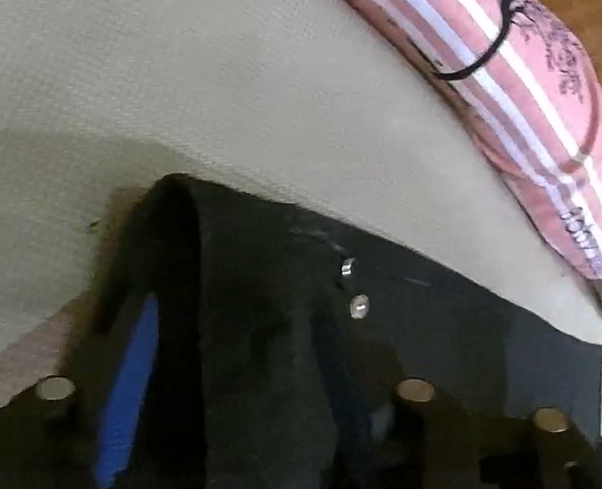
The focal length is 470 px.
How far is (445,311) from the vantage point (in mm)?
264

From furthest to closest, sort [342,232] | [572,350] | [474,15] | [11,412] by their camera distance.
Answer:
1. [572,350]
2. [474,15]
3. [342,232]
4. [11,412]

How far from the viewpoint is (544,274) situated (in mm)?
422

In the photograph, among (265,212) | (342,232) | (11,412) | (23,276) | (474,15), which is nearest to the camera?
(11,412)

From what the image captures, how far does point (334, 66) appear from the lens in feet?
0.73

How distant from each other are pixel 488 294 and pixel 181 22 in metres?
0.26

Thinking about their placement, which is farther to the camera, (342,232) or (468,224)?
(468,224)

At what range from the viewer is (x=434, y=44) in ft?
0.80

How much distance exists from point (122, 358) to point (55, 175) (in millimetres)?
64

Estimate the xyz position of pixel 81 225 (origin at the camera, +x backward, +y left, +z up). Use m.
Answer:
(-0.125, 0.063, 0.004)

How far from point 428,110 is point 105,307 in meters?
0.23

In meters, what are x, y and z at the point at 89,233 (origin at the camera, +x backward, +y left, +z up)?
(-0.127, 0.061, 0.002)

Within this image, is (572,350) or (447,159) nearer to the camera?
(447,159)

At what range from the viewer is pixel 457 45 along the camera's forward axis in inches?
9.49

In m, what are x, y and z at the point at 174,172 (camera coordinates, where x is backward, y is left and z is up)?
(-0.151, 0.042, 0.024)

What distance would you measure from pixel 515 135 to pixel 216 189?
243 mm

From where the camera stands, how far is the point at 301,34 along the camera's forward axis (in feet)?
0.68

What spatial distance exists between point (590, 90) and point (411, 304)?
24.9 cm

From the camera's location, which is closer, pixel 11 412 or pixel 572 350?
pixel 11 412

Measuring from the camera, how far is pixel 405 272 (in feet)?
0.77

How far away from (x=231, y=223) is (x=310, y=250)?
0.134 ft

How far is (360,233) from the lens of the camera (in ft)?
0.68

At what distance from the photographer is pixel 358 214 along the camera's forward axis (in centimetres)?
21.6
